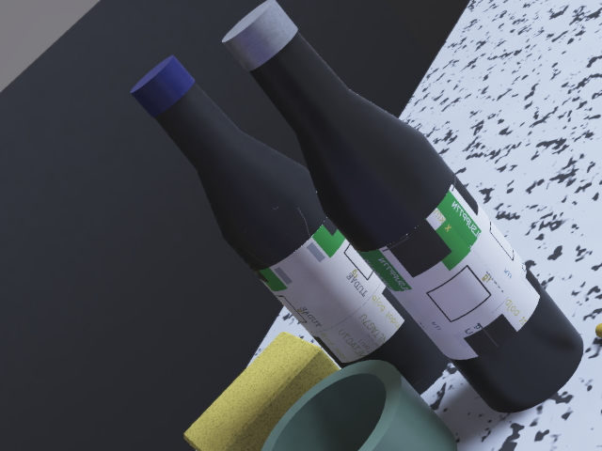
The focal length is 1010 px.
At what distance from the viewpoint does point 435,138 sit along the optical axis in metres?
0.87

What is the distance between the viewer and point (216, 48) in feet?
3.99

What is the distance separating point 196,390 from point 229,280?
0.14 meters

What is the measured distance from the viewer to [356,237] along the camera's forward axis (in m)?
0.47

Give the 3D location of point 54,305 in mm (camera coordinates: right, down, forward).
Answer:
(-237, 77, 973)

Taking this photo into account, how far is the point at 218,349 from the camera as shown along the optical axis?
43.06 inches

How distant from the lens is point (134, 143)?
109.2 cm

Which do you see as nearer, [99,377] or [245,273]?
[99,377]

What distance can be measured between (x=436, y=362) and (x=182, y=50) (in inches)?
27.52

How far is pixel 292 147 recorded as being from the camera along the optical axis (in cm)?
125.7

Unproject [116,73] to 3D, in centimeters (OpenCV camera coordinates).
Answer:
(-20.1, -16.5, 110.2)

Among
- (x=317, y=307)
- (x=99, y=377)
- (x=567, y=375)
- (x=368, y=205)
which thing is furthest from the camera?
(x=99, y=377)

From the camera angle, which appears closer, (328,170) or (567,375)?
(328,170)

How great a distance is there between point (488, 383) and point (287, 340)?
201 millimetres

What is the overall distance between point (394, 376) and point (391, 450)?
0.04 meters

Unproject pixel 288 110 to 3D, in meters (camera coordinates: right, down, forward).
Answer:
(-0.006, -0.052, 0.455)

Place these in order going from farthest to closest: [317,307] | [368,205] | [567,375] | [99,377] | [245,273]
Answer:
[245,273], [99,377], [317,307], [567,375], [368,205]

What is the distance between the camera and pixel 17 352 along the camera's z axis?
3.065 ft

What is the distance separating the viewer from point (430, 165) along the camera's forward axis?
0.46m

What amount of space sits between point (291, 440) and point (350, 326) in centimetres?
6.9

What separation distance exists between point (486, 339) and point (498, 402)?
0.141 ft

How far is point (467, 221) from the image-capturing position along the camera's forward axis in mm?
470

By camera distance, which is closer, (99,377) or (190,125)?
(190,125)
